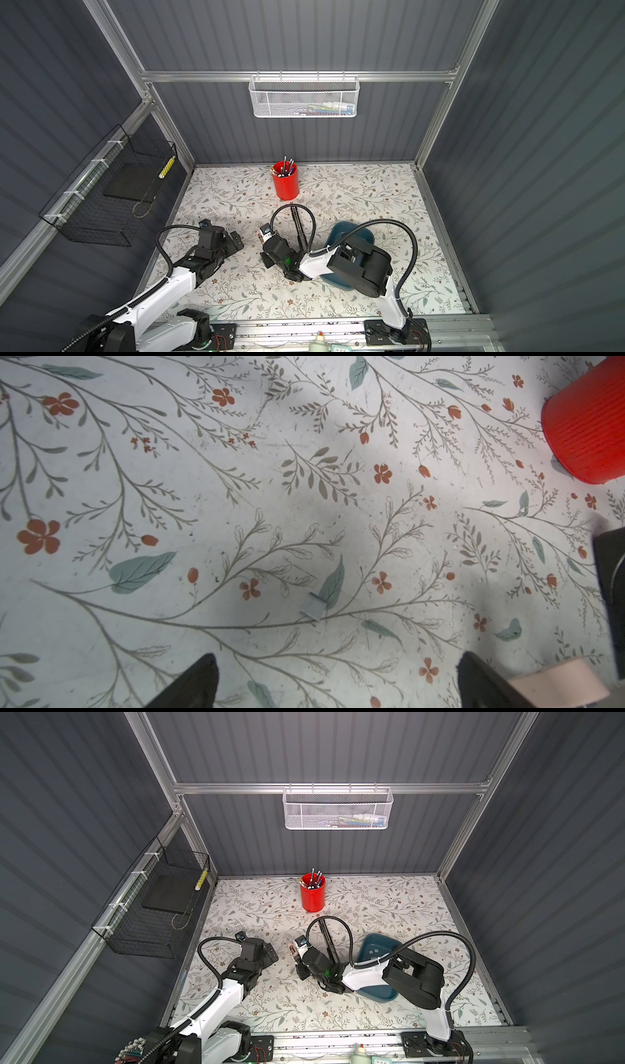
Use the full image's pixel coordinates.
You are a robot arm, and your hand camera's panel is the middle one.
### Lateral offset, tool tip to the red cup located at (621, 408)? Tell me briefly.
Roughly 0.244 meters right for the red cup located at (621, 408).

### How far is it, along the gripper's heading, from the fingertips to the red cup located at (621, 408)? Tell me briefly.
Estimated 0.162 meters.

